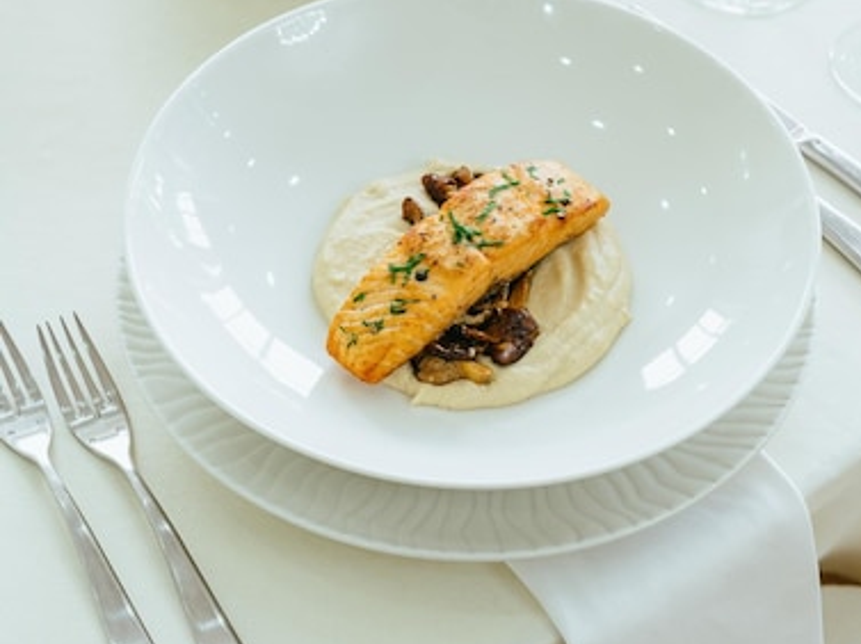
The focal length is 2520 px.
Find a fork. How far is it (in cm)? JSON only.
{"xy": [115, 446], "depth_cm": 95.1}
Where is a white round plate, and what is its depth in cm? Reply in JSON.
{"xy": [476, 110], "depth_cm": 106.2}
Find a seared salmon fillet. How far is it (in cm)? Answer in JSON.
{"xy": [457, 261], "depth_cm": 94.5}
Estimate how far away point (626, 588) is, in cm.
91.1
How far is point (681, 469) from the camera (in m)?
0.92
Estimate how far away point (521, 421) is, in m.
0.93
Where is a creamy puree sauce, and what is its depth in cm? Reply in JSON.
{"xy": [556, 295], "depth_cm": 97.6}
